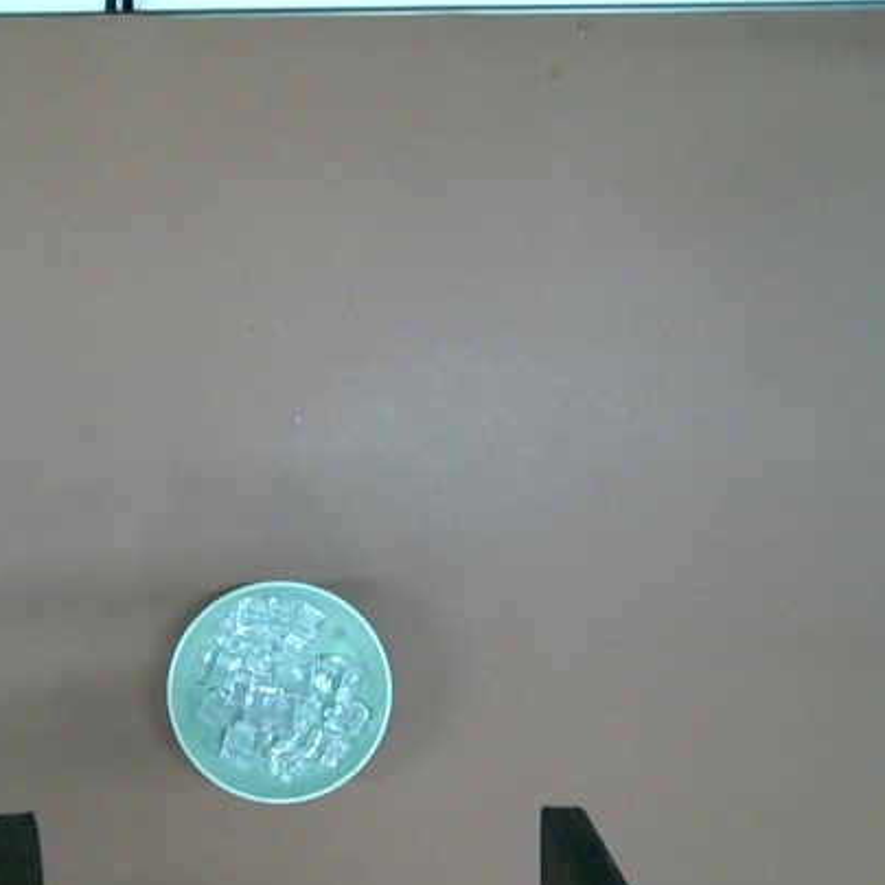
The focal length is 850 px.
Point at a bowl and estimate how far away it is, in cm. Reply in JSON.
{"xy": [349, 634], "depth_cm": 54.1}
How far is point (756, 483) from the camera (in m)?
0.564
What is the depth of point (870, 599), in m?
0.569
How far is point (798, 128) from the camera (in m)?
0.558
